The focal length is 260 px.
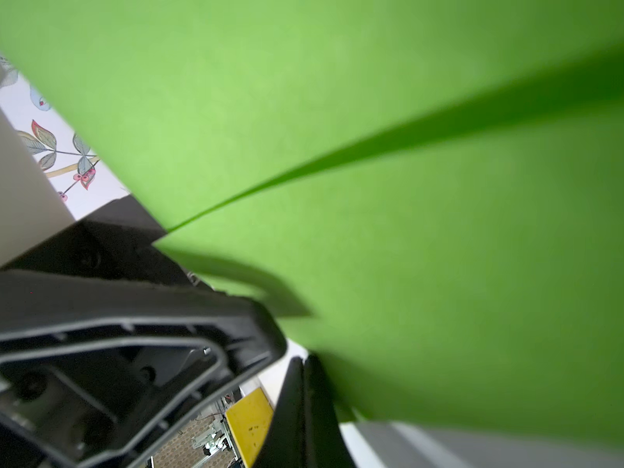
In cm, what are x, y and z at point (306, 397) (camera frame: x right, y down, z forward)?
(-0.2, 4.2, 7.4)

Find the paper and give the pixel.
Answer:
(422,203)

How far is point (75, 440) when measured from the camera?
75 millimetres

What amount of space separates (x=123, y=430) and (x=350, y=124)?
0.101m

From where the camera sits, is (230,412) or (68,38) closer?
(68,38)

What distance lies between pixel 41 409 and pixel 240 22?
103 mm

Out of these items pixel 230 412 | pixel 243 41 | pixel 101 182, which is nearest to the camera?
pixel 243 41

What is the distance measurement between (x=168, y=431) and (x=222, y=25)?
9.0 centimetres

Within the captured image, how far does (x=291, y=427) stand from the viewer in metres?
0.065

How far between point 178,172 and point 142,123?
0.011 m

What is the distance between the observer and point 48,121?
465 millimetres

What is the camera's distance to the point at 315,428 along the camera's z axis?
0.210ft

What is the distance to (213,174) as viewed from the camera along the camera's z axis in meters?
0.054

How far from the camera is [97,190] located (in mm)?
535

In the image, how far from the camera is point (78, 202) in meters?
0.524

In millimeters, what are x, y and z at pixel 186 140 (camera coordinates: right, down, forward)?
(-25, -18, 51)

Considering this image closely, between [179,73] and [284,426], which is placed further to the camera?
[284,426]

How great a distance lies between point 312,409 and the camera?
69mm
